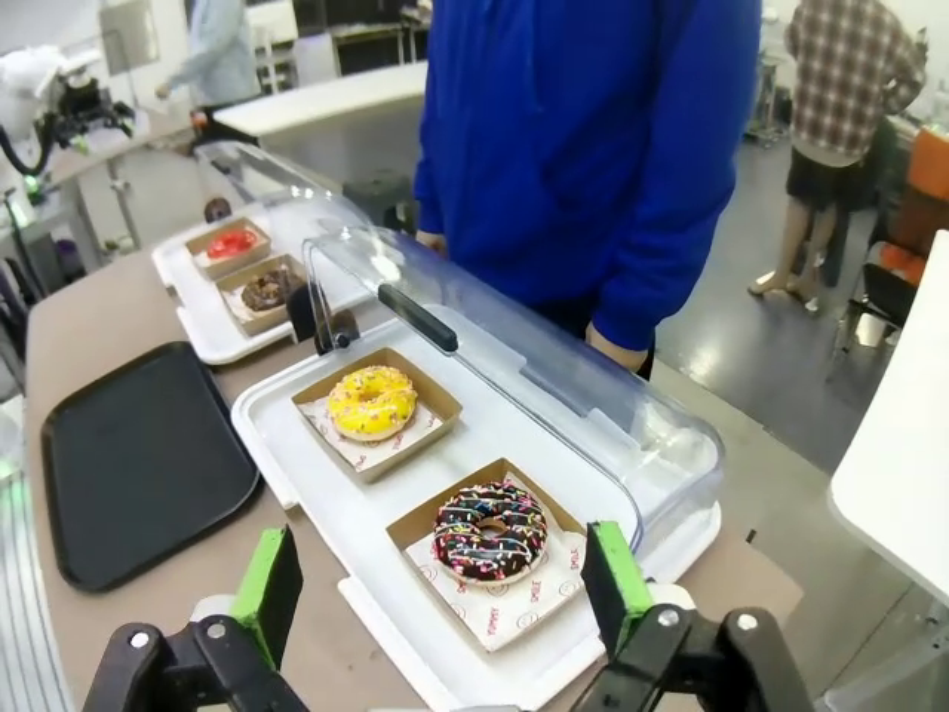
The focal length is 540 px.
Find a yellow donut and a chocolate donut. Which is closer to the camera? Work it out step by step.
Yellow donut: pixel (371, 404), depth: about 54.3 cm
Chocolate donut: pixel (498, 508), depth: about 43.8 cm
Compare the depths: 43.8 < 54.3
Closer: chocolate donut
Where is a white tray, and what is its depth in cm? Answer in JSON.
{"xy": [218, 341], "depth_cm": 68.2}
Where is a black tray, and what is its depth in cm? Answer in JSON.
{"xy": [146, 460], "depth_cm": 53.5}
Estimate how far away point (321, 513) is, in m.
0.483
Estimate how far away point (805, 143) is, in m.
1.635
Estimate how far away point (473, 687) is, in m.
0.354
